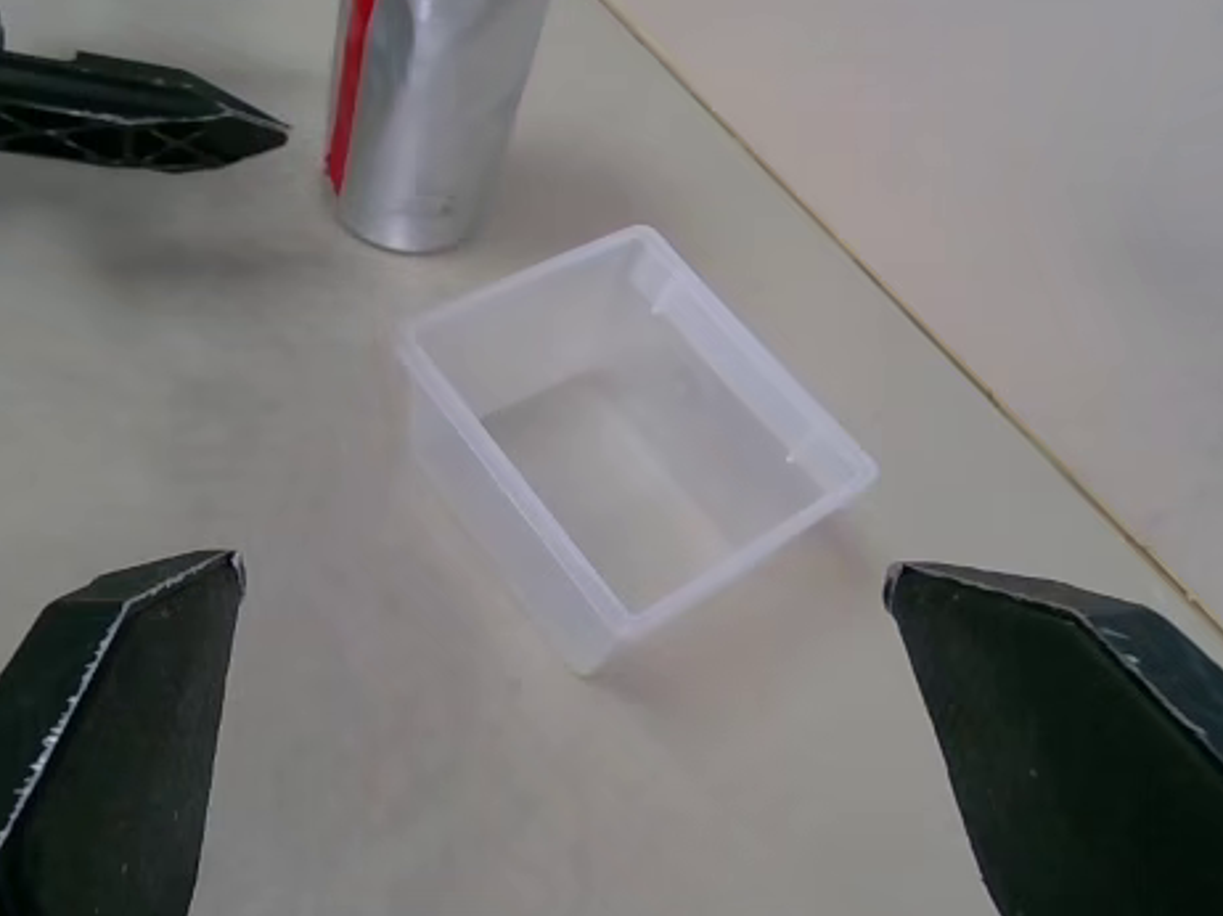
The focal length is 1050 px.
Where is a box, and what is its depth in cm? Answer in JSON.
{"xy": [636, 438], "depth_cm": 28.7}
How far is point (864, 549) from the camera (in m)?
0.28
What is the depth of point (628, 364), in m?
0.30
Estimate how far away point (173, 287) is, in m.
0.28
